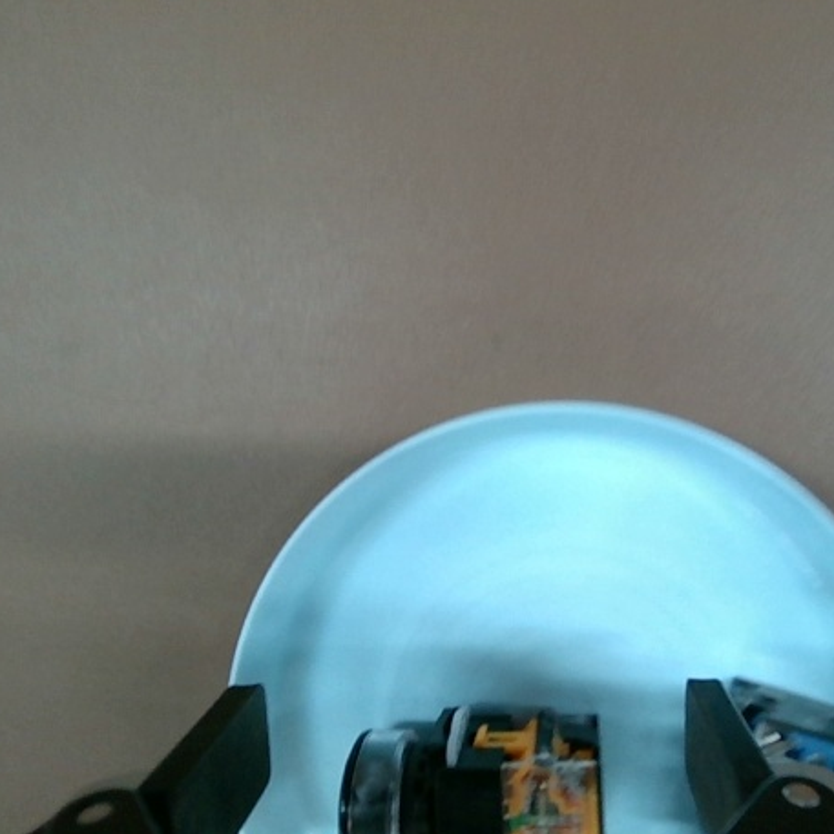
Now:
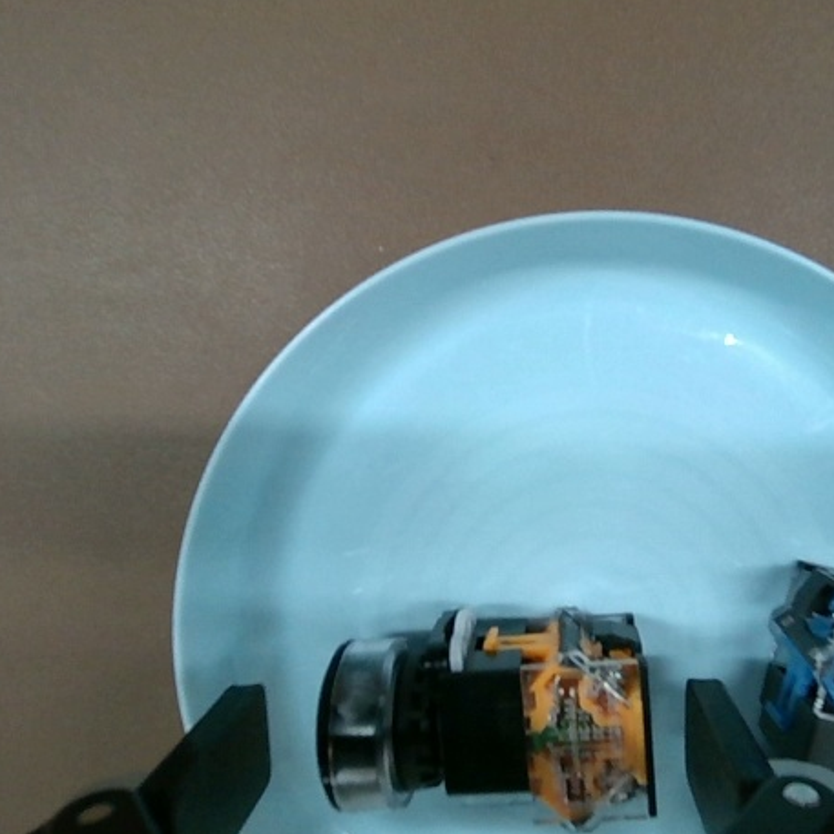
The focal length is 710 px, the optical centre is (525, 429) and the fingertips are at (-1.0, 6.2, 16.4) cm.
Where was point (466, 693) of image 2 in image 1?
[458, 784]
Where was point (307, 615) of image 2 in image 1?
[332, 705]
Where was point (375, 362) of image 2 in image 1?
[395, 503]
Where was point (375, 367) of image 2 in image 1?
[395, 507]
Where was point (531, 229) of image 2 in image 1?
[525, 412]
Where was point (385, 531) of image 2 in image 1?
[399, 638]
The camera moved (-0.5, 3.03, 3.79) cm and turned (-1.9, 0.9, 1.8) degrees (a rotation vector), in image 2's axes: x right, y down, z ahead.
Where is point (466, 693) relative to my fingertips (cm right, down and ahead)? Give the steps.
Same point in image 1: (458, 784)
Lens distortion: small
Corrected for the turn = (458, 784) rotated by (1.9, -0.9, -1.8) degrees = (459, 758)
Parallax in y = 758 - 693 = 65 px
Pixels from centre = 758 - 429 = 329 px
Depth = (focal length * move down - pixels from centre * move ahead) / parallax = (710 * 3.03 - 329 * 3.79) / 65 = (2151.3 - 1246.91) / 65 = 904.39 / 65 = 13.9 cm
Right of the camera = (x - centre x) * depth / focal length = (466 - 525) * 13.9 / 710 = -1.2 cm
Down from the camera = (y - centre y) * depth / focal length = (693 - 429) * 13.9 / 710 = 5.2 cm
Offset = (right, down, depth) - fingertips = (-1.2, 5.2, 13.9) - (-1.0, 6.2, 16.4) = (-0.2, -1.0, -2.5) cm
Between the fingers? maybe
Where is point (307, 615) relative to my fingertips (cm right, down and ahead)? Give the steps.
Same point in image 1: (332, 705)
Lens distortion: small
Corrected for the turn = (332, 705) rotated by (1.9, -0.9, -1.8) degrees = (331, 685)
Parallax in y = 685 - 615 = 70 px
Pixels from centre = 685 - 429 = 256 px
Depth = (focal length * move down - pixels from centre * move ahead) / parallax = (710 * 3.03 - 256 * 3.79) / 70 = (2151.3 - 970.24) / 70 = 1181.06 / 70 = 16.9 cm
Right of the camera = (x - centre x) * depth / focal length = (307 - 525) * 16.9 / 710 = -5.2 cm
Down from the camera = (y - centre y) * depth / focal length = (615 - 429) * 16.9 / 710 = 4.4 cm
Offset = (right, down, depth) - fingertips = (-5.2, 4.4, 16.9) - (-1.0, 6.2, 16.4) = (-4.2, -1.8, 0.5) cm
Between the fingers? maybe
